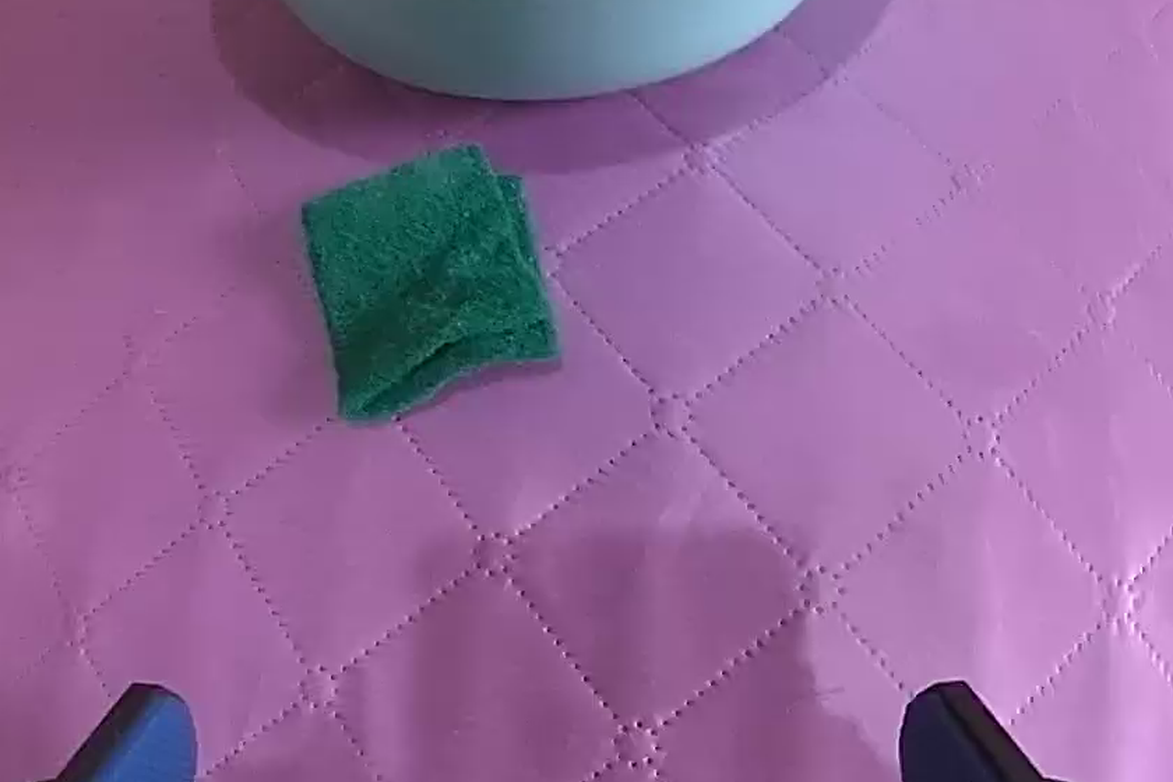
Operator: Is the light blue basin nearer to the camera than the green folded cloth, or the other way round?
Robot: light blue basin
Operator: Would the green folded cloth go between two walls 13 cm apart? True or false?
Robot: True
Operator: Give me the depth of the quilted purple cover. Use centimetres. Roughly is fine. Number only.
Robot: 21
